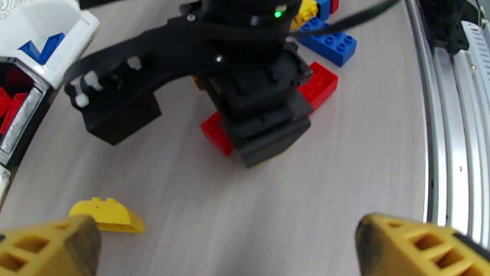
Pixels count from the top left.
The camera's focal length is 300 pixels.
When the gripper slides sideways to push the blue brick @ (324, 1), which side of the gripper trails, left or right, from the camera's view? left
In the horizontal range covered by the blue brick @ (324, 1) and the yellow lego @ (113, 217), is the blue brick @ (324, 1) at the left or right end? right
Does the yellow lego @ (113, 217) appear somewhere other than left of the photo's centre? no
